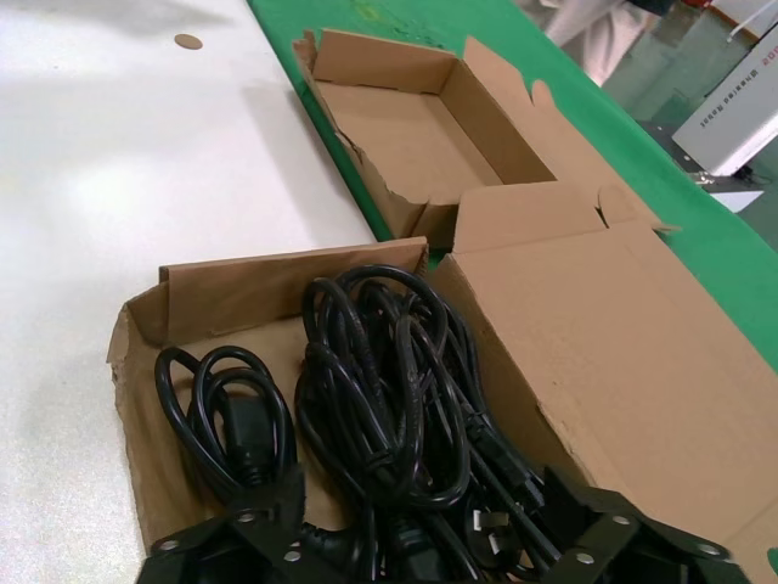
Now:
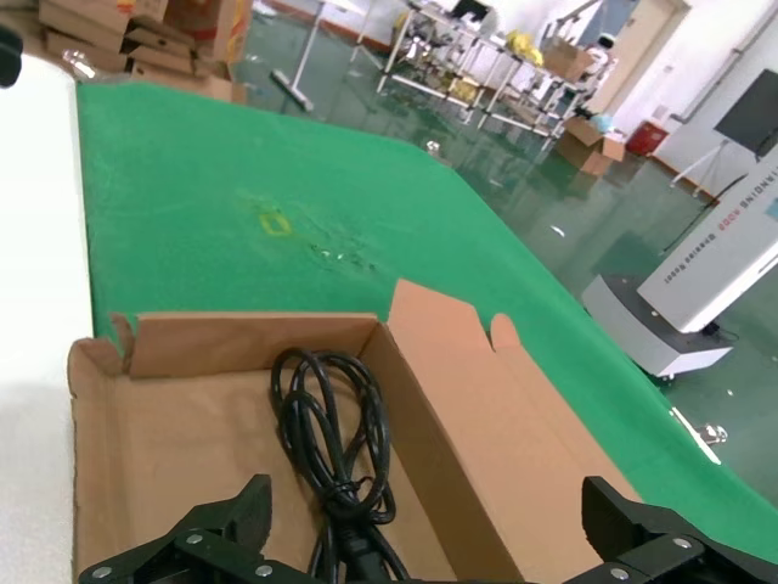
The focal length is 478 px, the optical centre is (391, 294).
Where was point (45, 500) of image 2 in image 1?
[290, 125]
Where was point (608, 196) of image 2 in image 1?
[658, 56]
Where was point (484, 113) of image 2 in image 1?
out of view
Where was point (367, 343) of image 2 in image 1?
[449, 74]
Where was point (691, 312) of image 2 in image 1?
[725, 154]
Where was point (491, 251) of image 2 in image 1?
[532, 47]
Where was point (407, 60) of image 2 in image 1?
out of view
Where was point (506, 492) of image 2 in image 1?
[544, 147]
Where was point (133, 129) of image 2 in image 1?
out of view
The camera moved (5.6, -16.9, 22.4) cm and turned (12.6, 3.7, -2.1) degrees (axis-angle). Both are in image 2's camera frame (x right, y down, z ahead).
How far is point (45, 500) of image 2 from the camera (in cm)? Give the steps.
In image 1: (290, 125)
Lens distortion: small
Without the rotation = (290, 125) rotated by (-12.6, -3.7, 2.1) degrees = (267, 231)
Disparity in y = 231 - 500 = -269 px
Pixels from centre = 231 - 294 = -63 px
Depth = (focal length * move down - pixels from centre * move ahead) / disparity = (478 * (-16.9) - (-63) * 22.4) / (-269) = (-8078.2 - (-1411.2)) / (-269) = -6667 / (-269) = 24.8 cm
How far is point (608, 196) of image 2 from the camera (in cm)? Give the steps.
In image 1: (658, 56)
Lens distortion: small
Without the rotation = (658, 56) rotated by (-12.6, -3.7, 2.1) degrees = (607, 189)
Disparity in y = 189 - 196 = -7 px, too small to triangulate
Estimated depth ~ 461.1 cm
